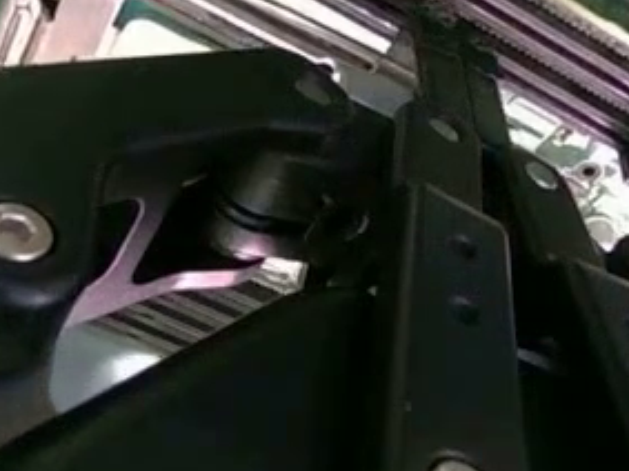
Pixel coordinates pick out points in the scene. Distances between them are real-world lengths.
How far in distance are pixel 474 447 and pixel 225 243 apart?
1.97 inches

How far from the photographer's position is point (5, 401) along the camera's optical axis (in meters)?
0.074

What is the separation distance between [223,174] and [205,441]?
0.044 m

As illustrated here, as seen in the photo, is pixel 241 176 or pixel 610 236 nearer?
pixel 241 176

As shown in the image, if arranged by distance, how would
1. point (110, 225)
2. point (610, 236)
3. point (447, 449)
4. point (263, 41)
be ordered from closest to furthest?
point (447, 449)
point (110, 225)
point (263, 41)
point (610, 236)

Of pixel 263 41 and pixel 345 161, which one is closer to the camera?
pixel 345 161

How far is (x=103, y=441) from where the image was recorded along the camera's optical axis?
0.213 feet

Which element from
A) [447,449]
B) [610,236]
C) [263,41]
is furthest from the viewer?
[610,236]

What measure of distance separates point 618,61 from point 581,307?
0.083 meters

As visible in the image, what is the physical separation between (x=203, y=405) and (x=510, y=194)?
5.9 centimetres

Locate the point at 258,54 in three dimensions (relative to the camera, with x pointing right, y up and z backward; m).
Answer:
(-0.007, 0.024, -0.116)

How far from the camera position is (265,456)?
0.070 m

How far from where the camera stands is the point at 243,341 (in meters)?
0.078

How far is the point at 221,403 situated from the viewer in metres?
0.072

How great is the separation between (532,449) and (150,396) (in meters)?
0.035

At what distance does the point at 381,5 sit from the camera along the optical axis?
0.504 feet

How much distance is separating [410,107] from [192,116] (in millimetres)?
36

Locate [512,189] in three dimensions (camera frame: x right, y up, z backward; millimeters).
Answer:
(26, 6, -116)

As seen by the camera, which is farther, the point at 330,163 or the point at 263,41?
the point at 263,41

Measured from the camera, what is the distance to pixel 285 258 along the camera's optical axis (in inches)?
4.52

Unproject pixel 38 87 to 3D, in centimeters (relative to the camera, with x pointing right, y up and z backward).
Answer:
(-2.8, 1.5, -9.0)

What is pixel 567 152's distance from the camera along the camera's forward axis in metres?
0.182

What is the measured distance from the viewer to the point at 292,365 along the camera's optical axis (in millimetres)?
78
